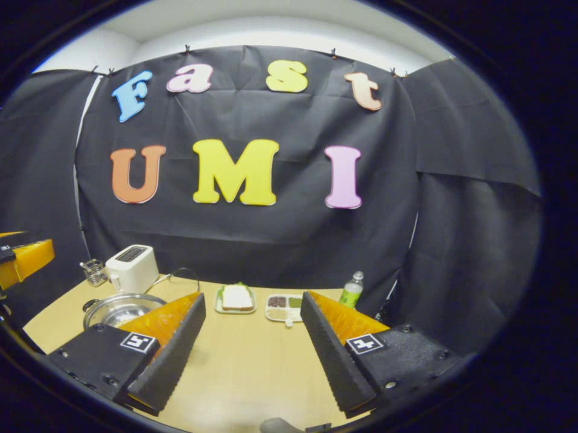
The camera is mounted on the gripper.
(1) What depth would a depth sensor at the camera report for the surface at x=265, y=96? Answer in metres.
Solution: 0.715 m.
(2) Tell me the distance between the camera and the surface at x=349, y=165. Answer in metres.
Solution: 0.823 m.
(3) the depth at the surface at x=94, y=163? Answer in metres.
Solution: 0.488 m.
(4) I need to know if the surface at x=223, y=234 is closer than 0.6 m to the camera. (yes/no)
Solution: No.
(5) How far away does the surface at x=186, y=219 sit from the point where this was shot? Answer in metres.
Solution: 0.755 m.
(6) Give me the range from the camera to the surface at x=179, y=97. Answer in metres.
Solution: 0.627 m.
